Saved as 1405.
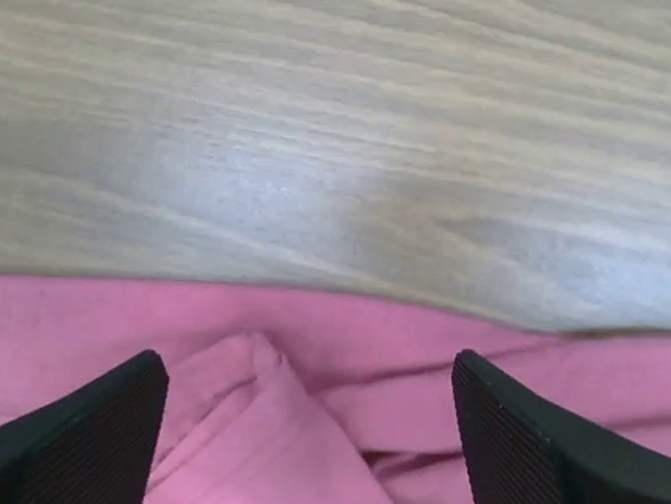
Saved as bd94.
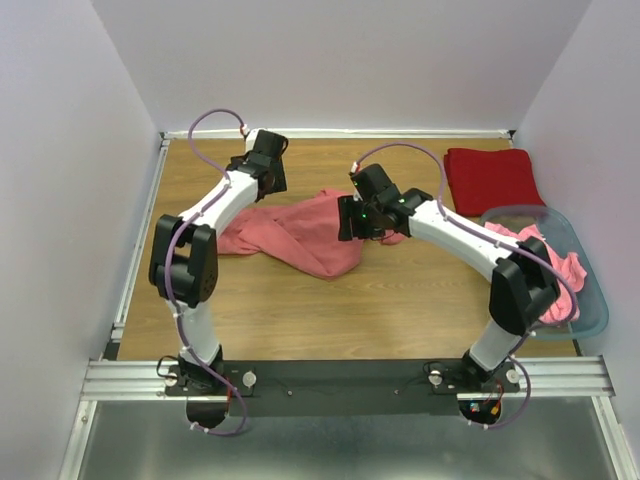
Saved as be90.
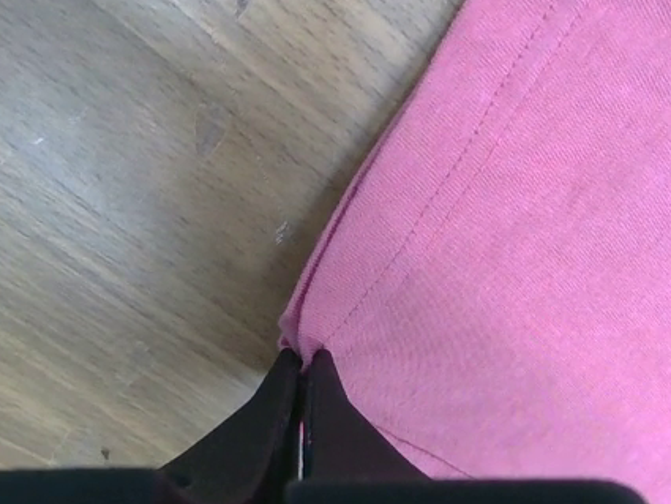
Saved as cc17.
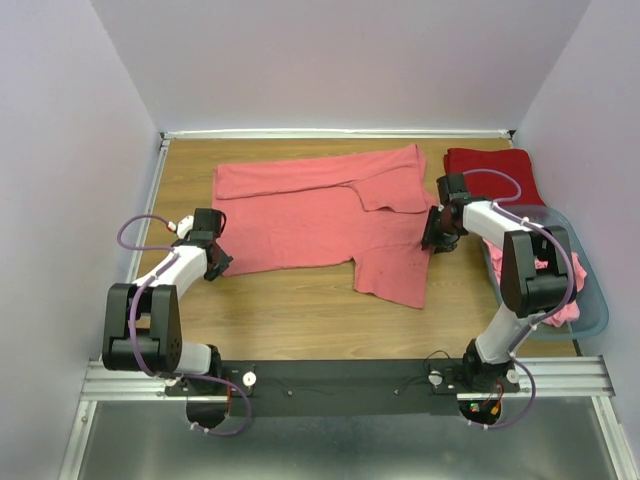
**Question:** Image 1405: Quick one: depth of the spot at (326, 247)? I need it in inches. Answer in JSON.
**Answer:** {"value_in": 9.7}

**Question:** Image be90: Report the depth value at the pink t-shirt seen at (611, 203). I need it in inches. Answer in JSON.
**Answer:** {"value_in": 5.8}

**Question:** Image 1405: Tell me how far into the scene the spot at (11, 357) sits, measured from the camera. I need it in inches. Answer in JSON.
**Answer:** {"value_in": 10.2}

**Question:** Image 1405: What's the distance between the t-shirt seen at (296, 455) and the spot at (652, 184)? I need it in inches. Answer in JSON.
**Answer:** {"value_in": 6.7}

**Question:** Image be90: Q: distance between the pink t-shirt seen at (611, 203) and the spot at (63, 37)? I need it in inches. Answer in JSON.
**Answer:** {"value_in": 4.9}

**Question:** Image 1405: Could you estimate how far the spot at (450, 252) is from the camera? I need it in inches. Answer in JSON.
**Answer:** {"value_in": 9.6}

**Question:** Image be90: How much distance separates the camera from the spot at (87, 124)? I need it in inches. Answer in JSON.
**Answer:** {"value_in": 5.1}

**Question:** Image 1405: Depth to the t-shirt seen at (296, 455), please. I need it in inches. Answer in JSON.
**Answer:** {"value_in": 9.2}

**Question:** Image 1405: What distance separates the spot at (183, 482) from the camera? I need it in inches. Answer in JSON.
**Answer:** {"value_in": 9.5}

